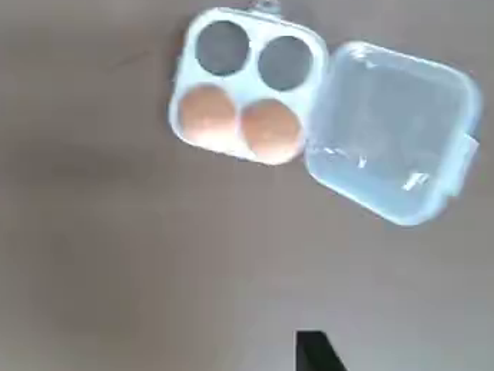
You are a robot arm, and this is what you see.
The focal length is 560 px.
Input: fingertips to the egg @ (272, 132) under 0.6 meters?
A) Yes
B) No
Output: A)
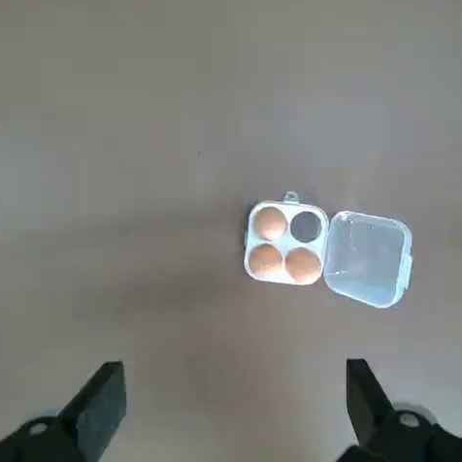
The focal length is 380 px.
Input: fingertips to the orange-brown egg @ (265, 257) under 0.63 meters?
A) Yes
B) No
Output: A)
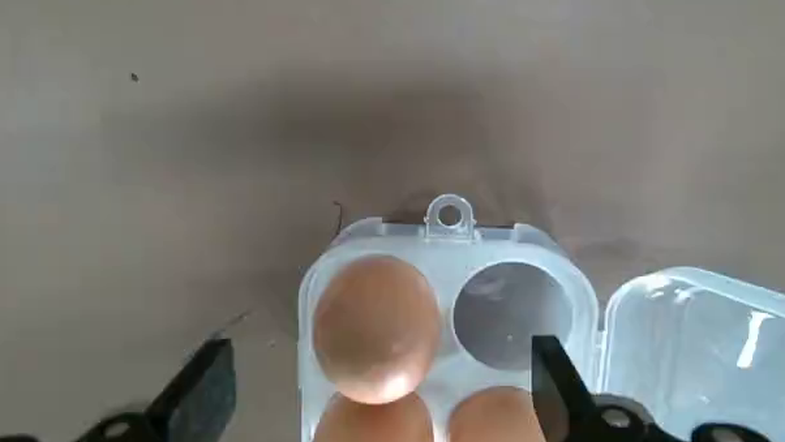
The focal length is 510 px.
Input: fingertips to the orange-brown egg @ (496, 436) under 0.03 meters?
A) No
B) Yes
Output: A)
